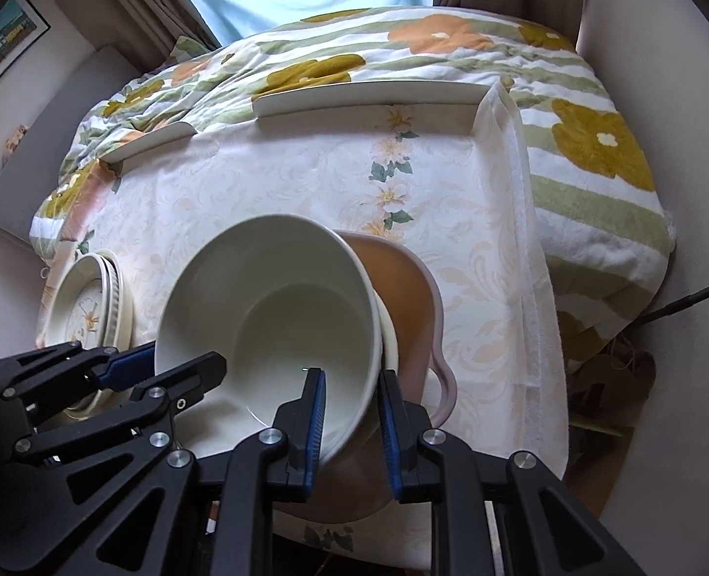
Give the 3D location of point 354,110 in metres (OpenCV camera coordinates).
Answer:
(0.001, -0.185, 0.275)

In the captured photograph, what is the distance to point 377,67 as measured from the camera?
59.4 centimetres

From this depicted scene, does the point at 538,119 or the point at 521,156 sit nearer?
the point at 521,156

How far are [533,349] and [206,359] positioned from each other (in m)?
0.171

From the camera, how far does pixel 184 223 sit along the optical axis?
28.1cm

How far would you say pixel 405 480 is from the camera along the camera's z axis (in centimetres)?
6.2

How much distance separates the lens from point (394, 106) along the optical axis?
262 mm

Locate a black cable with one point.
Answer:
[692, 303]

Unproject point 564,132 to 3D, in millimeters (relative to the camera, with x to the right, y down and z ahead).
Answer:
(413, -312, 429)

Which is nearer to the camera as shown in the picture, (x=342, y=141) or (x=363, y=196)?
(x=363, y=196)

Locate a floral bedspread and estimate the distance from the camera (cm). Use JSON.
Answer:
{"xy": [397, 51], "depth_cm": 61.4}

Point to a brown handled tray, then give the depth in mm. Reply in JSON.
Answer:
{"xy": [407, 283], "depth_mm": 139}

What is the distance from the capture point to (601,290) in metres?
0.397

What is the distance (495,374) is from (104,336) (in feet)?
1.045

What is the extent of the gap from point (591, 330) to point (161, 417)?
668 mm

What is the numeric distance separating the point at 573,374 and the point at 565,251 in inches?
15.40

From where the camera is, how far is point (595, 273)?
0.381m

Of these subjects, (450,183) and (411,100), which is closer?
(450,183)

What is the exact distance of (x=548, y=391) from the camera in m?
0.131

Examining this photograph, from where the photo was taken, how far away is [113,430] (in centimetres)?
6.8
